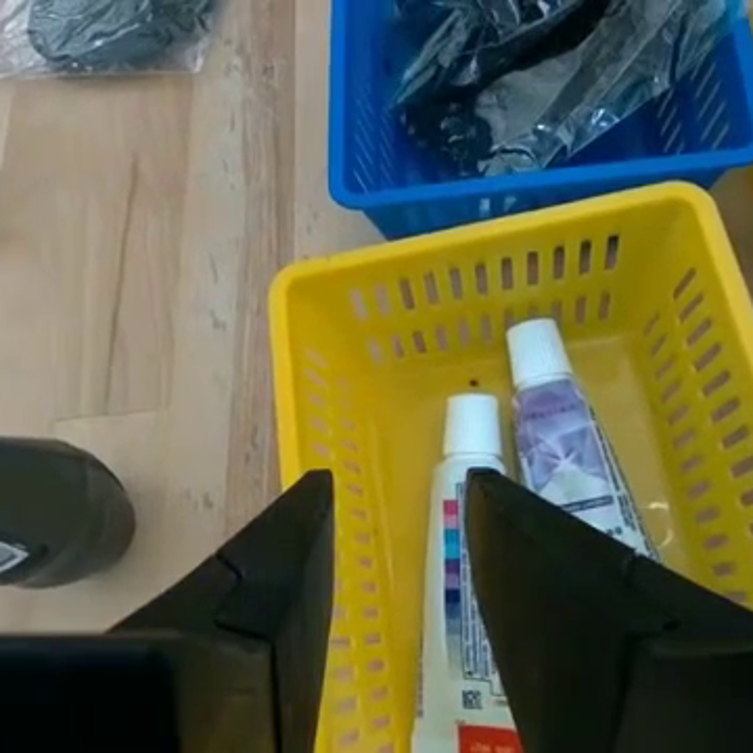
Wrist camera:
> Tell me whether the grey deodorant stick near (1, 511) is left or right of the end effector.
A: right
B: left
B
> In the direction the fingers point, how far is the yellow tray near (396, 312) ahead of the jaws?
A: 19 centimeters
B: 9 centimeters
B
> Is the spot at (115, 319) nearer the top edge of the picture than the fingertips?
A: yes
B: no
A
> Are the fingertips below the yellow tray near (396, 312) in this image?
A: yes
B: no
A
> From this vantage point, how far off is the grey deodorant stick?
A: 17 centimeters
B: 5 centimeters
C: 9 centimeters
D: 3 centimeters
A
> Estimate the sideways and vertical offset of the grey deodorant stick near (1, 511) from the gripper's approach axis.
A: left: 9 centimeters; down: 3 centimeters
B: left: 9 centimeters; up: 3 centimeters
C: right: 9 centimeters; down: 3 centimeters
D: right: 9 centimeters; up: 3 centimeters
A
